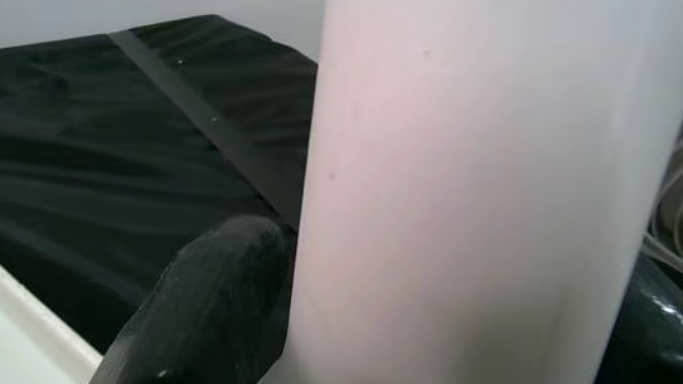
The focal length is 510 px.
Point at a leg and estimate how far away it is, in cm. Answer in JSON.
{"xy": [476, 130], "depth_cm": 5.2}
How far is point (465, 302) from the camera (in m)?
0.05
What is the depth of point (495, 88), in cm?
5.1
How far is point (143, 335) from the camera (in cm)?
6.2
